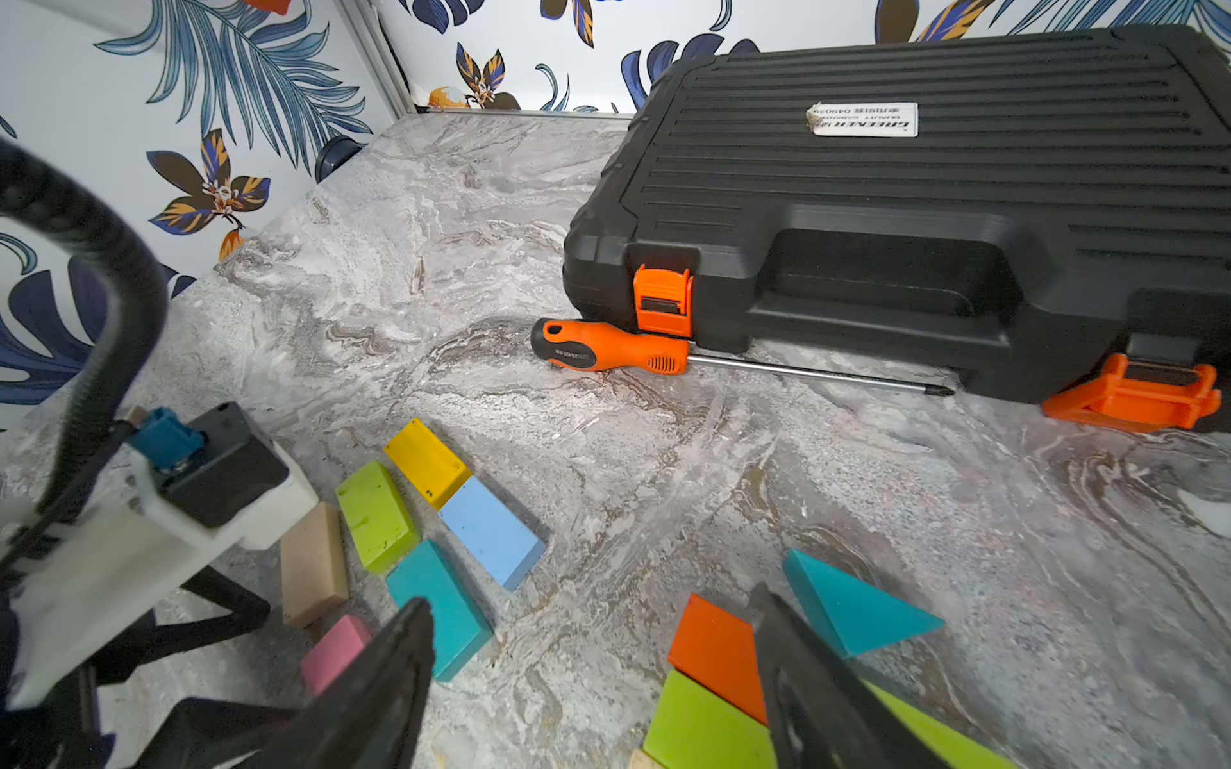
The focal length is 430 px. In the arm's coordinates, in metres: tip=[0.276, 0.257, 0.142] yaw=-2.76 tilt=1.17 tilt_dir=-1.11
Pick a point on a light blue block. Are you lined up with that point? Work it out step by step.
Light blue block: pixel (476, 516)
Where the gripper would land if it went straight down: (648, 694)
Error right in the picture ≈ -0.093 m
Error up in the picture ≈ 0.078 m
Picture right, in the arm's axes = (cos(yaw), sin(yaw)) = (cos(-2.76), sin(-2.76)) = (-0.928, -0.372)
Picture up, in the arm's axes = (-sin(yaw), cos(yaw)) = (0.372, -0.928)
Move = error right × picture right + error up × picture up = -0.093 × (-0.928, -0.372) + 0.078 × (0.372, -0.928) = (0.115, -0.038) m
Goal = tip + move = (0.276, 0.257) + (0.115, -0.038) = (0.391, 0.219) m
Length of the move = √(0.115² + (-0.038)²) = 0.121 m
Lined up (within 0.02 m)? 0.121 ≥ 0.02, so no
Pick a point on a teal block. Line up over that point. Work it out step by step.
Teal block: pixel (861, 620)
Where the gripper would land if it went straight down: (648, 694)
Error right in the picture ≈ 0.089 m
Error up in the picture ≈ 0.019 m
Picture right, in the arm's axes = (cos(yaw), sin(yaw)) = (cos(-2.76), sin(-2.76)) = (-0.928, -0.372)
Picture up, in the arm's axes = (-sin(yaw), cos(yaw)) = (0.372, -0.928)
Move = error right × picture right + error up × picture up = 0.089 × (-0.928, -0.372) + 0.019 × (0.372, -0.928) = (-0.076, -0.051) m
Goal = tip + move = (0.276, 0.257) + (-0.076, -0.051) = (0.200, 0.206) m
Length of the move = √((-0.076)² + (-0.051)²) = 0.092 m
Already lined up (within 0.02 m)? 0.092 ≥ 0.02, so no
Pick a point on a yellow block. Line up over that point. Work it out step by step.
Yellow block: pixel (425, 460)
Where the gripper would land if it went straight down: (648, 694)
Error right in the picture ≈ -0.134 m
Error up in the picture ≈ 0.116 m
Picture right, in the arm's axes = (cos(yaw), sin(yaw)) = (cos(-2.76), sin(-2.76)) = (-0.928, -0.372)
Picture up, in the arm's axes = (-sin(yaw), cos(yaw)) = (0.372, -0.928)
Move = error right × picture right + error up × picture up = -0.134 × (-0.928, -0.372) + 0.116 × (0.372, -0.928) = (0.168, -0.058) m
Goal = tip + move = (0.276, 0.257) + (0.168, -0.058) = (0.444, 0.199) m
Length of the move = √(0.168² + (-0.058)²) = 0.178 m
Already lined up (within 0.02 m)? 0.178 ≥ 0.02, so no
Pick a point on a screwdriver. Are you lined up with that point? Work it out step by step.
Screwdriver: pixel (583, 345)
Where the gripper would land if it went straight down: (648, 694)
Error right in the picture ≈ -0.029 m
Error up in the picture ≈ 0.175 m
Picture right, in the arm's axes = (cos(yaw), sin(yaw)) = (cos(-2.76), sin(-2.76)) = (-0.928, -0.372)
Picture up, in the arm's axes = (-sin(yaw), cos(yaw)) = (0.372, -0.928)
Move = error right × picture right + error up × picture up = -0.029 × (-0.928, -0.372) + 0.175 × (0.372, -0.928) = (0.092, -0.152) m
Goal = tip + move = (0.276, 0.257) + (0.092, -0.152) = (0.368, 0.105) m
Length of the move = √(0.092² + (-0.152)²) = 0.178 m
Lined up (within 0.02 m)? 0.178 ≥ 0.02, so no
